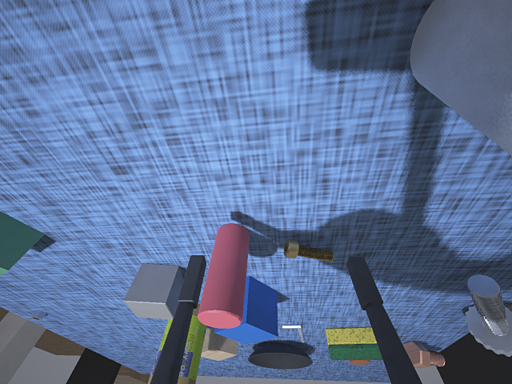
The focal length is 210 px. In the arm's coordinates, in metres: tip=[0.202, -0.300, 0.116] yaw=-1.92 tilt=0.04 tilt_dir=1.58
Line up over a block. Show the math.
Block: at (218, 346)
Going straight down, the gripper lands at: (274, 206)
Offset right in the picture ≈ -0.073 m
Offset up in the picture ≈ -0.274 m
Picture right, in the arm's axes = (cos(yaw), sin(yaw)) = (cos(-1.92), sin(-1.92)) = (-0.342, -0.940)
Picture up, in the arm's axes = (-sin(yaw), cos(yaw)) = (0.940, -0.342)
Move = offset right × picture right + offset up × picture up = -0.073 × (-0.342, -0.940) + (-0.274) × (0.940, -0.342) = (-0.233, 0.162) m
Target = tip + move = (0.202, -0.300) + (-0.233, 0.162) = (-0.031, -0.138) m
Length of the move = √((-0.233)² + 0.162²) = 0.284 m
Lined up before the move (within 0.02 m)? 0.284 ≥ 0.02, so no
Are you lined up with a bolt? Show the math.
Bolt: at (306, 251)
Going straight down, the gripper lands at: (274, 206)
Offset right in the picture ≈ 0.029 m
Offset up in the picture ≈ -0.044 m
Picture right, in the arm's axes = (cos(yaw), sin(yaw)) = (cos(-1.92), sin(-1.92)) = (-0.342, -0.940)
Picture up, in the arm's axes = (-sin(yaw), cos(yaw)) = (0.940, -0.342)
Move = offset right × picture right + offset up × picture up = 0.029 × (-0.342, -0.940) + (-0.044) × (0.940, -0.342) = (-0.051, -0.012) m
Target = tip + move = (0.202, -0.300) + (-0.051, -0.012) = (0.151, -0.312) m
Length of the move = √((-0.051)² + (-0.012)²) = 0.052 m
Lined up (within 0.02 m)? 0.052 ≥ 0.02, so no
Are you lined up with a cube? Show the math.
Cube: at (255, 314)
Going straight down, the gripper lands at: (274, 206)
Offset right in the picture ≈ -0.014 m
Offset up in the picture ≈ -0.116 m
Picture right, in the arm's axes = (cos(yaw), sin(yaw)) = (cos(-1.92), sin(-1.92)) = (-0.342, -0.940)
Picture up, in the arm's axes = (-sin(yaw), cos(yaw)) = (0.940, -0.342)
Move = offset right × picture right + offset up × picture up = -0.014 × (-0.342, -0.940) + (-0.116) × (0.940, -0.342) = (-0.104, 0.053) m
Target = tip + move = (0.202, -0.300) + (-0.104, 0.053) = (0.098, -0.247) m
Length of the move = √((-0.104)² + 0.053²) = 0.117 m
Lined up (within 0.02 m)? 0.117 ≥ 0.02, so no
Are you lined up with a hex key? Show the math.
Hex key: at (295, 326)
Going straight down, the gripper lands at: (274, 206)
Offset right in the picture ≈ 0.042 m
Offset up in the picture ≈ -0.245 m
Picture right, in the arm's axes = (cos(yaw), sin(yaw)) = (cos(-1.92), sin(-1.92)) = (-0.342, -0.940)
Picture up, in the arm's axes = (-sin(yaw), cos(yaw)) = (0.940, -0.342)
Move = offset right × picture right + offset up × picture up = 0.042 × (-0.342, -0.940) + (-0.245) × (0.940, -0.342) = (-0.245, 0.044) m
Target = tip + move = (0.202, -0.300) + (-0.245, 0.044) = (-0.043, -0.256) m
Length of the move = √((-0.245)² + 0.044²) = 0.249 m
Lined up (within 0.02 m)? 0.249 ≥ 0.02, so no
